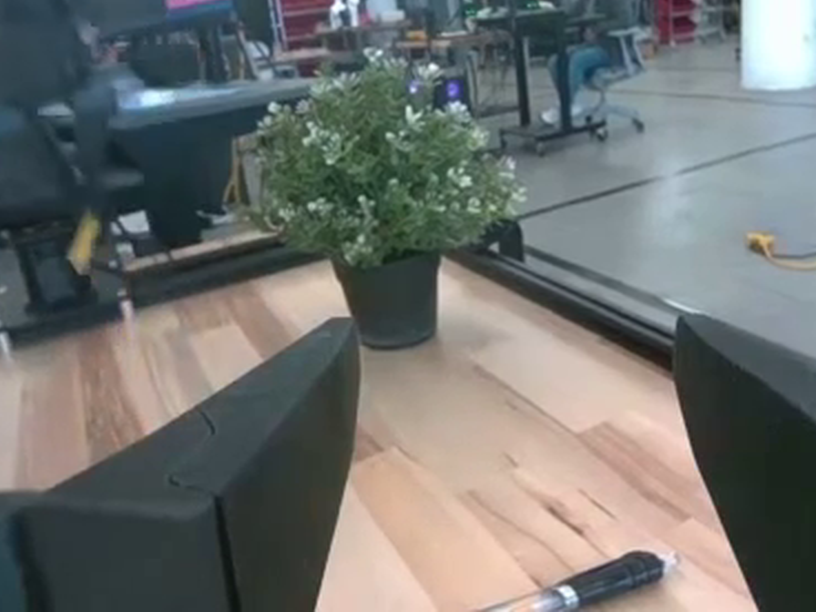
Sweeping your gaze up the frame from its lower edge, which would you notice first, the small potted plant near (389, 189) or the pen near (639, 568)? Answer: the pen
If you're looking at the small potted plant near (389, 189) in the image and want to look at the pen near (639, 568) next, which way do you shift your gaze, left or right? Answer: right
After a horizontal flip (left swapped with right), which half of the image would the pen near (639, 568) be in, right or left? Answer: left
Which of the pen near (639, 568) or the small potted plant near (389, 189) would a wiper moving downward from the image's top border reach sooner? Answer: the small potted plant
Suppose a depth sensor read the pen near (639, 568) as exactly as far away as the small potted plant near (389, 189), and the reading for the small potted plant near (389, 189) was accurate. Was the reading for the pen near (639, 568) too high or too low? Answer: too high
